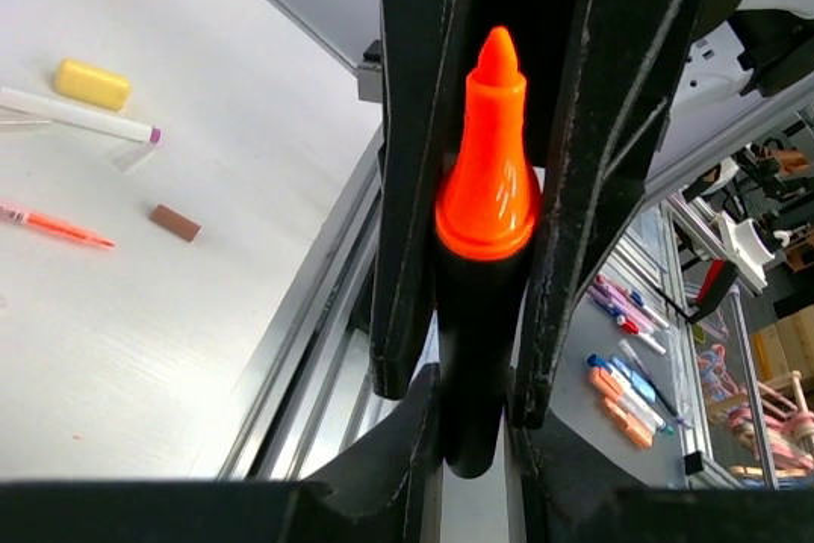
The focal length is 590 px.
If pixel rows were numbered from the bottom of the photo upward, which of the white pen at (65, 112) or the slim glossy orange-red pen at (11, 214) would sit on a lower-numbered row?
the slim glossy orange-red pen
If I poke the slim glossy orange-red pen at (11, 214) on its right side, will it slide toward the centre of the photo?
no
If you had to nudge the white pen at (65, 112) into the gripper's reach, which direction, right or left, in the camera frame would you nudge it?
right
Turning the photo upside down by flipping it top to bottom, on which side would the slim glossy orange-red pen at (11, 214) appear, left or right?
left
